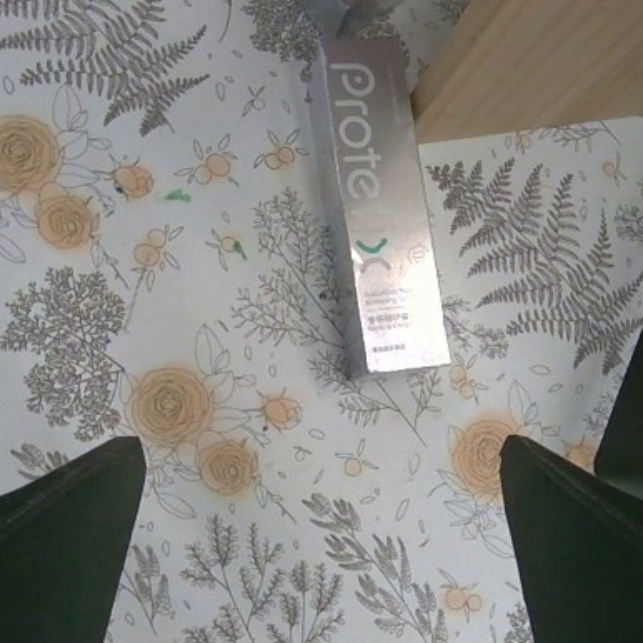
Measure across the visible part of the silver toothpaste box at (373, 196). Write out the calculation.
Actual size ~ 16.6 cm
Opposite edges: (350, 40), (400, 369)
Size in the image = sqrt((400 - 350)**2 + (369 - 40)**2) = 333 px
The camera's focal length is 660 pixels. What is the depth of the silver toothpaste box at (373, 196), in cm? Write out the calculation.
Distance = focal length * actual size / size in the image = 660 * 16.6 / 333 = 32.9 cm
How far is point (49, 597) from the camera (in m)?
0.10
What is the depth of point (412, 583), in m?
0.34
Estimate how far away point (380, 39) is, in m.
0.33
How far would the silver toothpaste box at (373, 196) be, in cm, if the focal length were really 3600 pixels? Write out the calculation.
Distance = focal length * actual size / size in the image = 3600 * 16.6 / 333 = 179.5 cm
